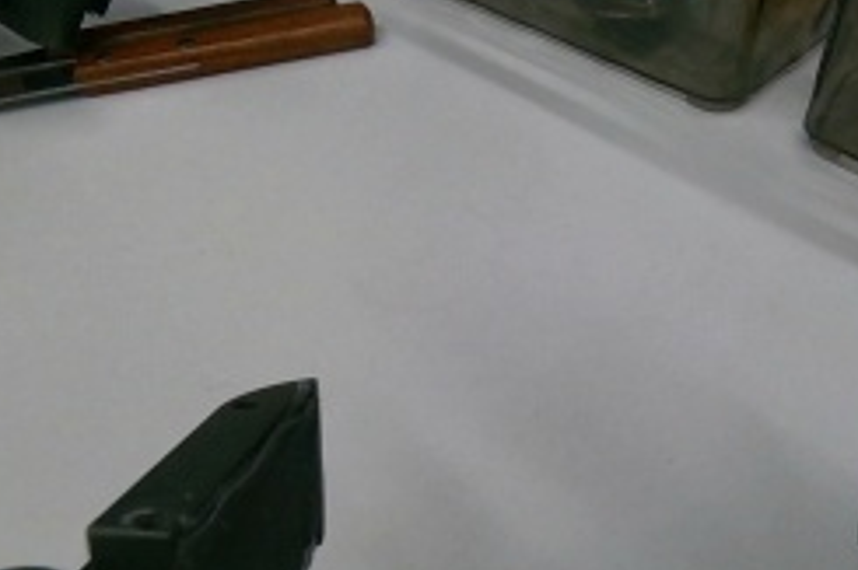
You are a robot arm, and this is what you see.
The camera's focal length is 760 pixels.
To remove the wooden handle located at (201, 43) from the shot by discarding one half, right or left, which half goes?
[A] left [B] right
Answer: A
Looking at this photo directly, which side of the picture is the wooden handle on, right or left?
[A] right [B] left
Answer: B
